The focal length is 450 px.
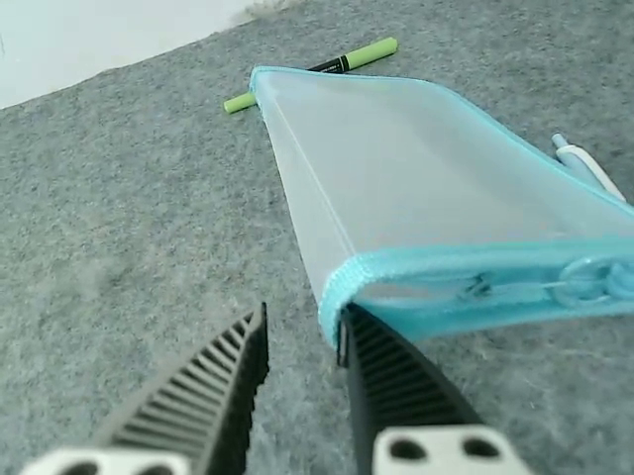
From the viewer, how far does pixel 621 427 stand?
0.179 meters

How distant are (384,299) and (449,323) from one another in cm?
2.0

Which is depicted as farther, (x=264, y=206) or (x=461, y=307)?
(x=264, y=206)

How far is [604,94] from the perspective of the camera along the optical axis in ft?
0.922

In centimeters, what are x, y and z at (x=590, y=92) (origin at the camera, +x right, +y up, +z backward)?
(17.4, 9.3, -28.4)

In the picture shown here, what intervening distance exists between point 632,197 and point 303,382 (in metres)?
0.197

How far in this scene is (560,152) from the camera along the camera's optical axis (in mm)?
255

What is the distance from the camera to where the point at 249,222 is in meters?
0.280

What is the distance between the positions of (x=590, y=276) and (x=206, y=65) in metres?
0.349

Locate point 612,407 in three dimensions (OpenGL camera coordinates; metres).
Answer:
(0.122, -0.069, -0.184)

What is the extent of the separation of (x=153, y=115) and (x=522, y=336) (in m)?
0.312

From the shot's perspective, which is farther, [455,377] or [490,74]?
[490,74]

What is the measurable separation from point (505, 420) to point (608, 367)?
0.051 metres

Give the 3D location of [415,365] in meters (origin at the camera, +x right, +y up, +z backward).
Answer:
(0.022, -0.028, -0.099)

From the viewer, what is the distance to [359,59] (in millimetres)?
340

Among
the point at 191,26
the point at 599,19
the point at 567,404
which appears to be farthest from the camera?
the point at 191,26

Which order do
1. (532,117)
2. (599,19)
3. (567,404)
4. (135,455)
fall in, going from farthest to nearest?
(599,19) → (532,117) → (567,404) → (135,455)

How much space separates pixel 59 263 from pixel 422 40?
308 mm

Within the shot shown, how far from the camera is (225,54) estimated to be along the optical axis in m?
0.392

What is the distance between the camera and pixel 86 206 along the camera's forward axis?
1.044 ft

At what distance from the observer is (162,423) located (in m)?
0.082

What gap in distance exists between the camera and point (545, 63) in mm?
308

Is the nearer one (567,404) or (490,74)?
(567,404)
